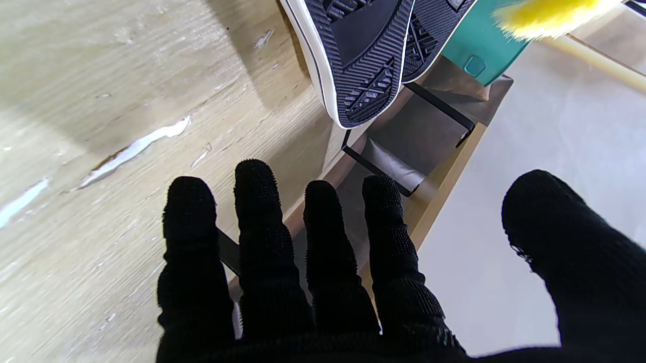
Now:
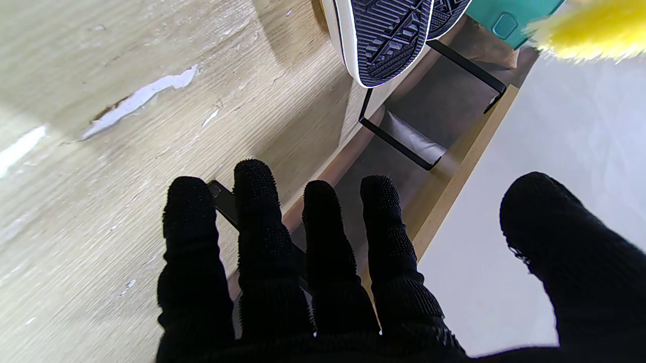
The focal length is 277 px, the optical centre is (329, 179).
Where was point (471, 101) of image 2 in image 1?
[447, 130]
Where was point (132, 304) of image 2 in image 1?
[110, 338]
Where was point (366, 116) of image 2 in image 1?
[348, 144]
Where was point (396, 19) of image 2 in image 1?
[371, 75]
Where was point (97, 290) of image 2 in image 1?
[77, 326]
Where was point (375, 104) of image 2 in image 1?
[357, 133]
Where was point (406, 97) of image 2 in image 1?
[386, 126]
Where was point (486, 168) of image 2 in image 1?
[462, 195]
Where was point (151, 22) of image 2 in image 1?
[152, 86]
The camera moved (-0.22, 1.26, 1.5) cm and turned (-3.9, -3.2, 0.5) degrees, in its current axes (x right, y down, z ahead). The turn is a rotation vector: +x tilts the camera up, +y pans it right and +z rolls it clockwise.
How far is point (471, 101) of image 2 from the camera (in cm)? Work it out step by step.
In image 1: (447, 130)
Lens distortion: small
Corrected for the turn = (447, 130) rotated by (3.9, 3.2, -0.5) degrees = (467, 108)
Disparity in y = 108 - 101 = 7 px, too small to triangulate
Depth ≈ 59.8 cm
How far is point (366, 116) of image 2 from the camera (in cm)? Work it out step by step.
In image 1: (348, 144)
Lens distortion: small
Corrected for the turn = (348, 144) rotated by (3.9, 3.2, -0.5) degrees = (364, 124)
Disparity in y = 124 - 116 = 8 px, too small to triangulate
Depth ≈ 51.7 cm
